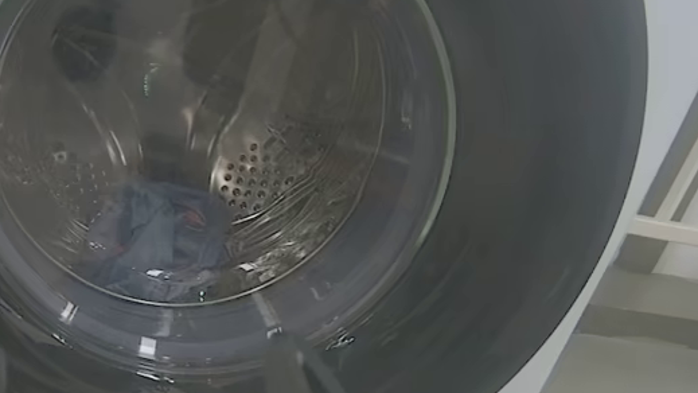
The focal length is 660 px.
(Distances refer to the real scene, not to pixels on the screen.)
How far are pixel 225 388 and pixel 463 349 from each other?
0.145 metres

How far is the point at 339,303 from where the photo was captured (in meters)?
0.449

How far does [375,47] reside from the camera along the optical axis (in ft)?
1.309

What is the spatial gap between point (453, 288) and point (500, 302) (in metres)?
0.026

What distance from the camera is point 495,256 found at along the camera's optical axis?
0.412m

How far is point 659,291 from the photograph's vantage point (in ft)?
4.922

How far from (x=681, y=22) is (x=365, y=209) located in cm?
20.0

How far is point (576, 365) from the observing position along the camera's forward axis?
1.298 m

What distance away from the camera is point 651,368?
138.2 centimetres

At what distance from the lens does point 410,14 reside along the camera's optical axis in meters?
0.376

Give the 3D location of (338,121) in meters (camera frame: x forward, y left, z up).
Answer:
(0.426, 0.007, 0.046)

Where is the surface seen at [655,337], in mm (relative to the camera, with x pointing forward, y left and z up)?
(1465, -580, -278)

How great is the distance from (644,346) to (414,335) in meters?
1.187

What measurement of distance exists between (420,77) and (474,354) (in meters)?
0.168

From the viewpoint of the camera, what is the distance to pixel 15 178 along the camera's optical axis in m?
0.359

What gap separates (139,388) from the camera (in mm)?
383

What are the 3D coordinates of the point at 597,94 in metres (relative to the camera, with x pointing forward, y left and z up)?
(0.371, -0.118, 0.049)
